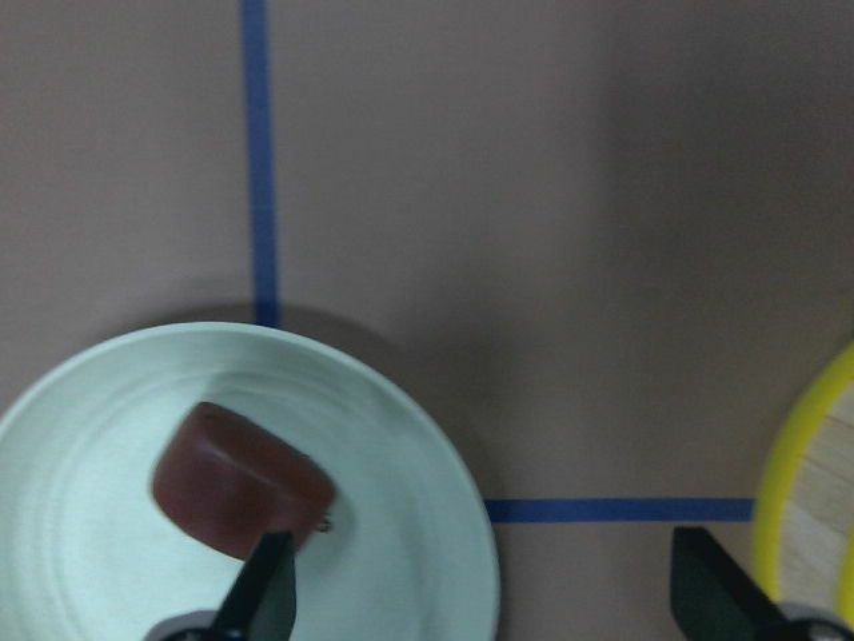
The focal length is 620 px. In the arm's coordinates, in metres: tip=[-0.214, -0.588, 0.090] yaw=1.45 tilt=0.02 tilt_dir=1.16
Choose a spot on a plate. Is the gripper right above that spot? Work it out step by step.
Plate: at (96, 566)
Spot straight below the gripper: (461, 462)
Offset right in the image ≈ -0.147 m
Offset up in the image ≈ -0.049 m
Image right, in the arm's axes = (cos(yaw), sin(yaw)) = (cos(1.45), sin(1.45)) = (0.121, 0.993)
Image up, in the arm's axes = (-sin(yaw), cos(yaw)) = (-0.993, 0.121)
Move = offset right × image right + offset up × image up = -0.147 × (0.121, 0.993) + (-0.049) × (-0.993, 0.121) = (0.031, -0.152) m
Target = tip + move = (-0.214, -0.588) + (0.031, -0.152) = (-0.183, -0.740) m
Distance to move = √(0.031² + (-0.152)²) = 0.155 m
Lined up (within 0.02 m)? 0.155 ≥ 0.02, so no
